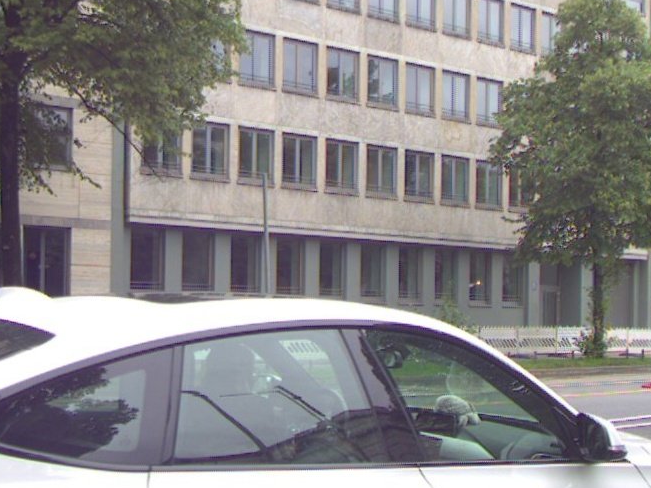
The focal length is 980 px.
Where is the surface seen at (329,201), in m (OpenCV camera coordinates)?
(0.04, -1.36, 34.01)

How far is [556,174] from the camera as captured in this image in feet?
106

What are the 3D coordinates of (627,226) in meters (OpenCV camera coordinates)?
(9.24, -0.47, 33.04)

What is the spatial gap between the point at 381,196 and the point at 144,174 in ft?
32.0

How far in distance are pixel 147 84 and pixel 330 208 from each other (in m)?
18.2

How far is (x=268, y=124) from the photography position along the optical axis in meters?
32.3

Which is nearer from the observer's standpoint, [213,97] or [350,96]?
[213,97]

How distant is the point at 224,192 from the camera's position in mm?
31066

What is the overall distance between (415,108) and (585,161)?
6170 mm

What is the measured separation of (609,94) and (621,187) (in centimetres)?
276

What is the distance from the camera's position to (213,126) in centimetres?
3154

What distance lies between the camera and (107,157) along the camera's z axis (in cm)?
2847

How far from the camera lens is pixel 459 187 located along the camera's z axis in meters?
38.4

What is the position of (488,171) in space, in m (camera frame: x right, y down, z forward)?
(6.11, -2.67, 40.10)

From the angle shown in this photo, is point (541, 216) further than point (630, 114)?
Yes

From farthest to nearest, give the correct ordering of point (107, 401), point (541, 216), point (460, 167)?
point (460, 167)
point (541, 216)
point (107, 401)

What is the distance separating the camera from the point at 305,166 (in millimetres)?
33535

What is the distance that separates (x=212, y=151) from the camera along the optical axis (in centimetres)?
3149

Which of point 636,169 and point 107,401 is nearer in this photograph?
point 107,401

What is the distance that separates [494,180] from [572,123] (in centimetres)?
648

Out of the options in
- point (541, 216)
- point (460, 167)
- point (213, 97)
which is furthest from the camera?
point (460, 167)

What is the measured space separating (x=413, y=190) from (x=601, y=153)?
712 centimetres

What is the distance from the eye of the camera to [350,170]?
34.8 meters
